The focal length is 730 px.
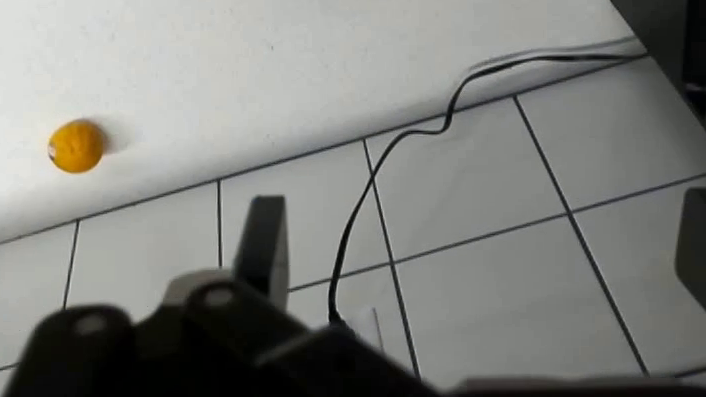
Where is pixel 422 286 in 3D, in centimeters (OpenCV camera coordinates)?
(6.4, 8.0, 68.4)

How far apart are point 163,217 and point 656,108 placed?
55.4cm

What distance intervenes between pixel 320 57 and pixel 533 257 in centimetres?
30.0

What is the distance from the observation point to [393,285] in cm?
69.5

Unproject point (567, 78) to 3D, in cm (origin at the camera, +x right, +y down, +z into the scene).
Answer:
(24.0, -13.5, 81.7)

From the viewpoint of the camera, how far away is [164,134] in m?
0.821

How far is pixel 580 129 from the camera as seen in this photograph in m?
0.762

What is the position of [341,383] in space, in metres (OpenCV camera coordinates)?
(-0.001, 0.022, 0.090)

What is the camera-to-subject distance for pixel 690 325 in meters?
0.590

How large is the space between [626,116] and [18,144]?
2.147 ft

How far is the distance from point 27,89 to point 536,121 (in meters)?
0.538

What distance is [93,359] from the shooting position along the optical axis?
10.1cm

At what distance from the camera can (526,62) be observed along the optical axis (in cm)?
80.1

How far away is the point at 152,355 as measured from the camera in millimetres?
113

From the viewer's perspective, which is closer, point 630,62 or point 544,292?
point 544,292

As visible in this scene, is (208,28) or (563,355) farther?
(208,28)

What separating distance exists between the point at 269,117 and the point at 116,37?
0.609ft

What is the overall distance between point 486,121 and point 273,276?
70.4cm

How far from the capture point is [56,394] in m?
0.095

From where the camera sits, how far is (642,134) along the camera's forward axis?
2.406 ft
